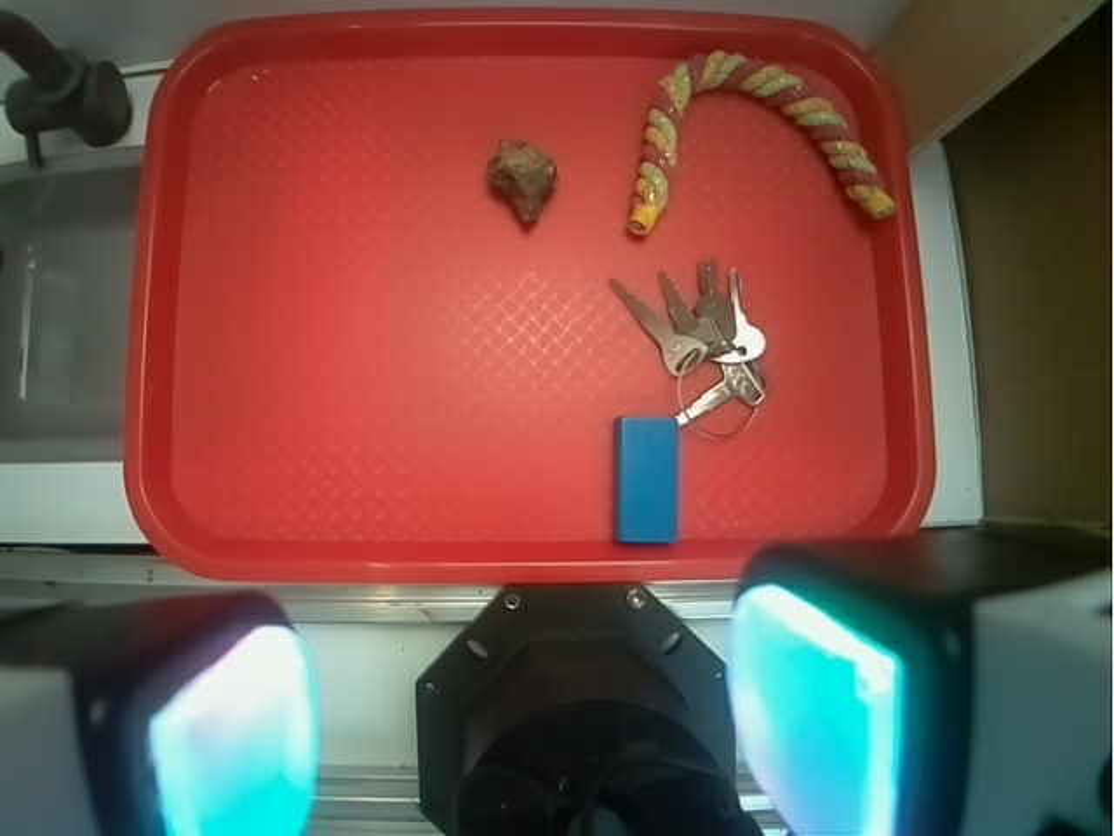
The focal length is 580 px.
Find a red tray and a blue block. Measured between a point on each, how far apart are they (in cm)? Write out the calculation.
Red tray: at (348, 349), depth: about 29.8 cm
Blue block: at (646, 478), depth: about 28.1 cm
Difference in the image plane: about 16.5 cm
Depth difference = 29.8 - 28.1 = 1.7 cm
Total distance = sqrt(difference in the image plane^2 + depth difference^2) = sqrt(16.5^2 + 1.7^2) = 16.6 cm
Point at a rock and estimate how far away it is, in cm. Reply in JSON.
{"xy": [523, 180], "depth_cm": 27.5}
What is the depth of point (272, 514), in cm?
29.2
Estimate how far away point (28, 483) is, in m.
0.29
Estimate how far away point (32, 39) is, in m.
0.25
